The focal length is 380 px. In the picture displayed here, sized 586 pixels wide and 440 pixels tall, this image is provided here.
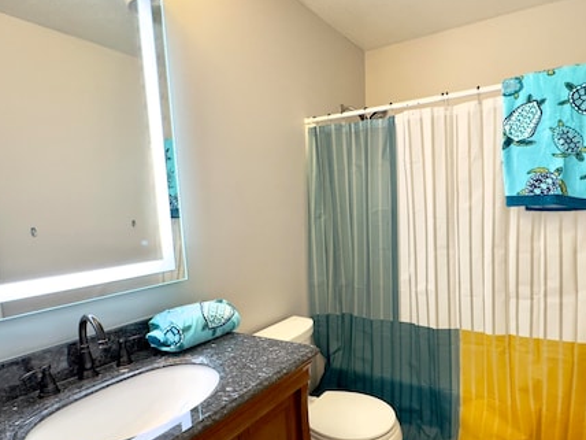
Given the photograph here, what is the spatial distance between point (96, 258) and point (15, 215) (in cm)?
25

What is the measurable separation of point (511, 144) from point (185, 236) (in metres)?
1.34

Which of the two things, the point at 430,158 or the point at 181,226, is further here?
the point at 430,158

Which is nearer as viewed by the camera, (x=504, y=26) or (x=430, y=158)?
(x=430, y=158)

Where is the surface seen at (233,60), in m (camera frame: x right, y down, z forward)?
(-0.25, -0.66, 1.72)

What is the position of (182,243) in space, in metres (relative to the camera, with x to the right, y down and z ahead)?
(-0.41, 0.09, 1.45)

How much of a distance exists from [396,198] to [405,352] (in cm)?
79

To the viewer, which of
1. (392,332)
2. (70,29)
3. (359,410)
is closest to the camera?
(70,29)

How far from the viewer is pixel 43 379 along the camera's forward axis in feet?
3.38

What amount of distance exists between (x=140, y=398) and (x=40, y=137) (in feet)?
2.65

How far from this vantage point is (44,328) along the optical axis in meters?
1.11

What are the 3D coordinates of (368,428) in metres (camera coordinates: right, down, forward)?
(0.31, 0.84, 1.44)

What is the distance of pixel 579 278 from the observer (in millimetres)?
1446

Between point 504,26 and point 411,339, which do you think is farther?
point 504,26

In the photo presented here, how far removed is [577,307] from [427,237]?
0.66 metres

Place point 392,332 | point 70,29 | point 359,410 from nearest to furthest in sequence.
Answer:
point 70,29, point 359,410, point 392,332

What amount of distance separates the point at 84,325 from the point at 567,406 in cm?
187

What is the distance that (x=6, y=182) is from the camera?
108 centimetres

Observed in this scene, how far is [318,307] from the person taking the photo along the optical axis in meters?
2.10

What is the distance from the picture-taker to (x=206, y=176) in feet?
5.15

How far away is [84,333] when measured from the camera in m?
1.11

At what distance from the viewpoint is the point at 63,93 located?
1224 millimetres

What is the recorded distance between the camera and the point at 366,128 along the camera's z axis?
1.94 meters
